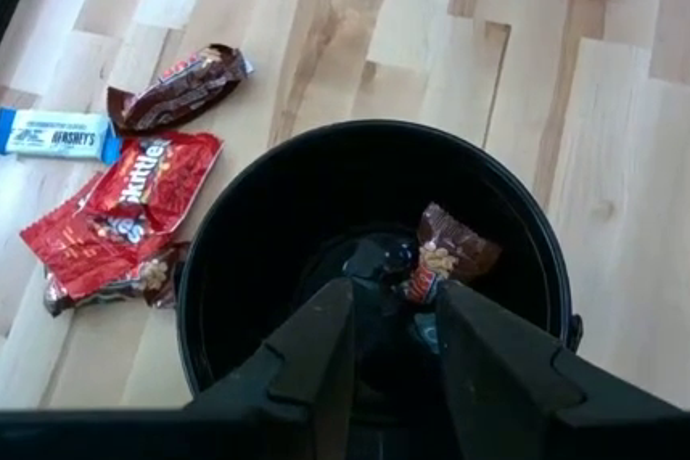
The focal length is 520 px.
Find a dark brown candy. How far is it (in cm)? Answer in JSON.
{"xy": [203, 78], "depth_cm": 33.3}
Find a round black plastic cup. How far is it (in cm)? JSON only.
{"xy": [341, 187], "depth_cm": 26.2}
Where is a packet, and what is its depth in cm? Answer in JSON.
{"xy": [460, 254], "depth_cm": 24.0}
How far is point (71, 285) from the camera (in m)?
0.299
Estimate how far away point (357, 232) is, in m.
0.314
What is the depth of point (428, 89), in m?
0.335
